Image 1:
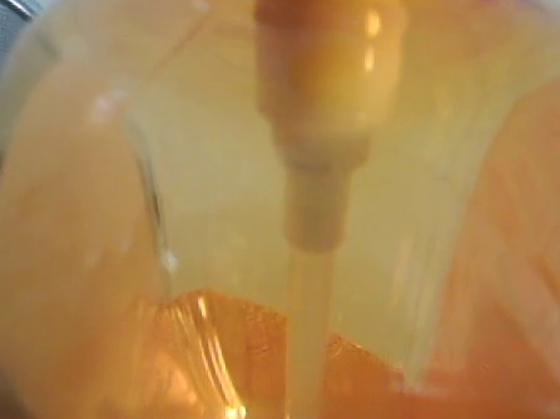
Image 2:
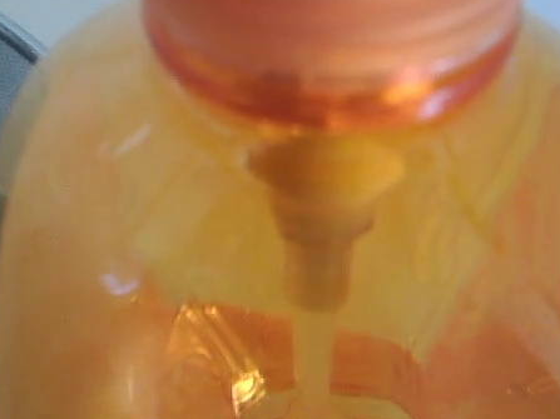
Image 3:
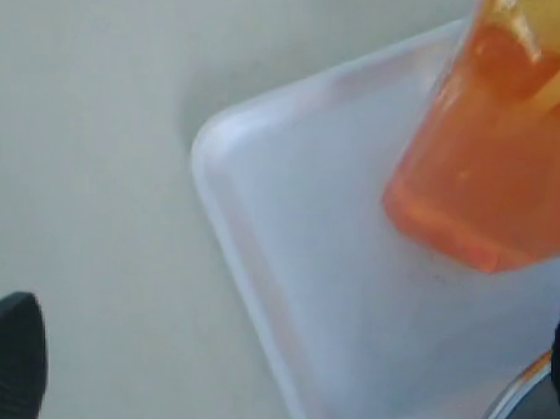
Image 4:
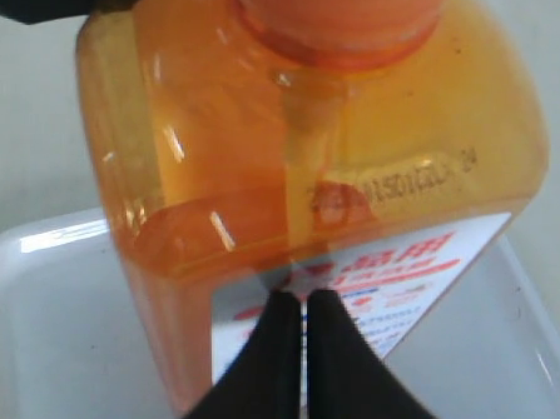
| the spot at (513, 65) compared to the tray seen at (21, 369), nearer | tray seen at (21, 369) |
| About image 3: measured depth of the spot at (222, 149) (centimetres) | 32.9 |
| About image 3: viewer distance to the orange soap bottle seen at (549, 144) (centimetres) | 15.5 |
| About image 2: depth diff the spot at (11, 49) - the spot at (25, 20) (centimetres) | -9.8 |
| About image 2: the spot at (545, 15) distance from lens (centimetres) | 33.7 |
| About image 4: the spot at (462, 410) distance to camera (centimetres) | 28.8 |
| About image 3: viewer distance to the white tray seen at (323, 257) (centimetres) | 31.5 |
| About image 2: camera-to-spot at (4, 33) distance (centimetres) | 22.2 |
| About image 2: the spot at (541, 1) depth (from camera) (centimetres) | 33.4 |
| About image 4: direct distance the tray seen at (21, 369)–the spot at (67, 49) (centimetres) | 18.4 |
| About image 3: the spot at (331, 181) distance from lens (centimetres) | 32.3 |
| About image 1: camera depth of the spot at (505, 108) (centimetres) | 30.9 |
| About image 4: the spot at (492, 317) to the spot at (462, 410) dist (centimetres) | 4.9 |
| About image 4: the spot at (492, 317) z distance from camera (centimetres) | 30.9 |
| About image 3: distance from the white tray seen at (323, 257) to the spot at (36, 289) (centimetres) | 14.2 |
